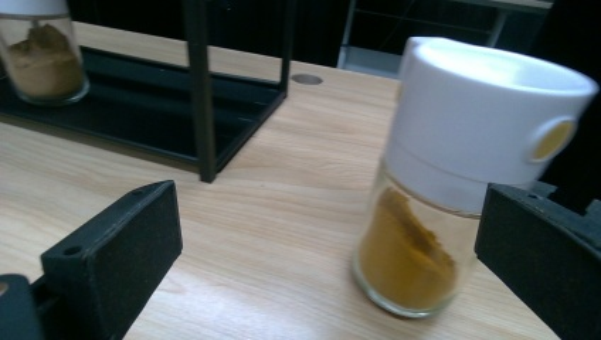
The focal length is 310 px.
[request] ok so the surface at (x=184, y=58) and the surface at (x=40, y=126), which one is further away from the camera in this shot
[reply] The surface at (x=184, y=58).
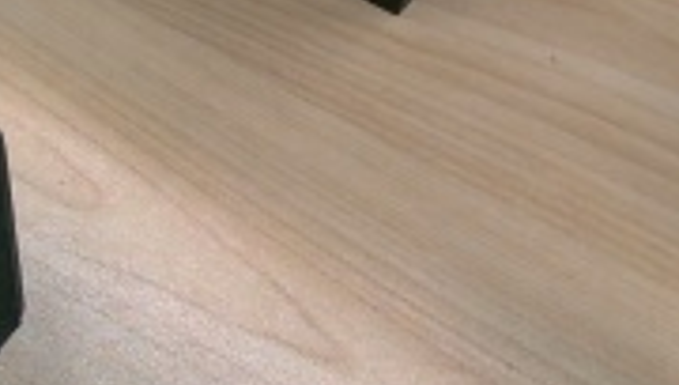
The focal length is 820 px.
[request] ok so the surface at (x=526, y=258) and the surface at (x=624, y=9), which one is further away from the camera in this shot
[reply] The surface at (x=624, y=9).
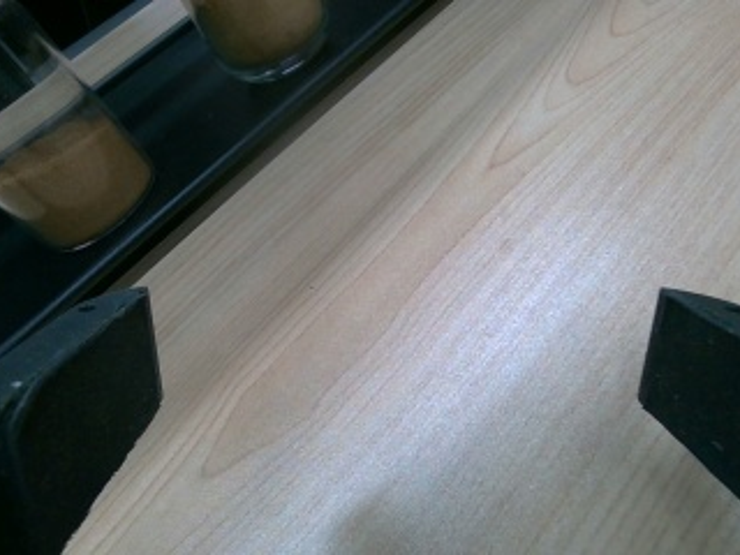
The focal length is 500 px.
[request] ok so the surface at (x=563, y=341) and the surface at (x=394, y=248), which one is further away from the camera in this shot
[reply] The surface at (x=394, y=248).
